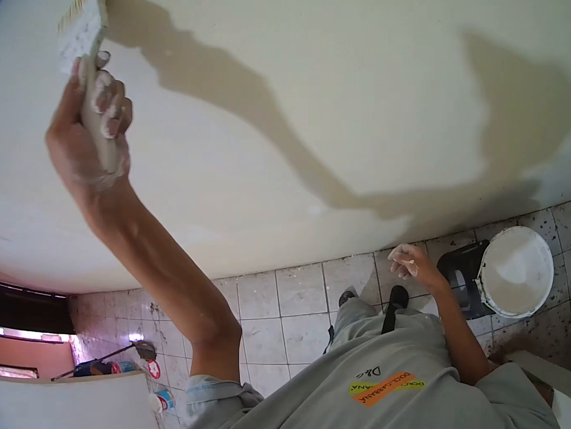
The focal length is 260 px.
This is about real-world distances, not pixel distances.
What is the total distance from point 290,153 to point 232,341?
0.290 m

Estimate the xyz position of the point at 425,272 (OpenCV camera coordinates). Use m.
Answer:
(0.258, 0.108, 0.411)

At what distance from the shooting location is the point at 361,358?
0.311 m

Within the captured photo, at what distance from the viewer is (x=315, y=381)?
27.5cm

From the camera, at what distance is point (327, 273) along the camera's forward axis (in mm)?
1433

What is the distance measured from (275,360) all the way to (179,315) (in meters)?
1.428

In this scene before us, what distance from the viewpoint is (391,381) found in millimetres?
232

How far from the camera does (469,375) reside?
269mm

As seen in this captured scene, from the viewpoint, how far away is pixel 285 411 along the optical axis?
0.712 ft

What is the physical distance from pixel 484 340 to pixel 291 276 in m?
1.225

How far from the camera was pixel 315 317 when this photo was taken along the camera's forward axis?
1.383 m

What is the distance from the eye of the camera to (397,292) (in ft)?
3.934

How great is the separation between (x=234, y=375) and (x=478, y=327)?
53.53 inches

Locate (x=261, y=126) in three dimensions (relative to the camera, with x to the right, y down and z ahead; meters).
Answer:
(-0.035, -0.119, 0.331)

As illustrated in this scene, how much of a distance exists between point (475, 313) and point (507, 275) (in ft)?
0.670

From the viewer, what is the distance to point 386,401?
192mm

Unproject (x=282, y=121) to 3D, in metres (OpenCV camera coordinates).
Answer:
(-0.007, -0.126, 0.329)
